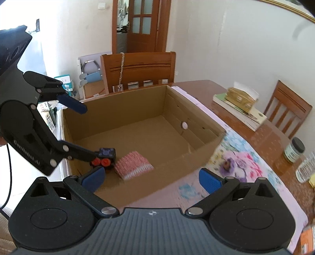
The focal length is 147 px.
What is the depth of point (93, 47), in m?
1.42
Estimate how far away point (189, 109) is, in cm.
35.3
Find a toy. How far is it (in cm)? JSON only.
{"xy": [105, 157], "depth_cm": 29.4}
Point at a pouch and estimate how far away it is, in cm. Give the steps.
Location: (133, 165)
Edges: (116, 172), (146, 158)
Size in pixels = √((146 - 116)² + (172 - 158)²) = 33 px
True size ≈ 6.8 cm
Distance = focal length · true size / size in pixels = 147 · 6.8 / 33 = 30.3 cm
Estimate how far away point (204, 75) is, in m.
1.58
